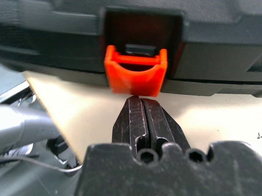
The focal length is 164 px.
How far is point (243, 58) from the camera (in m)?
0.07
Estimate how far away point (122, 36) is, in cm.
7.7
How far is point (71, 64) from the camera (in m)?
0.09
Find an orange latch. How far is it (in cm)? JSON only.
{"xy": [136, 75], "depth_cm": 7.3}
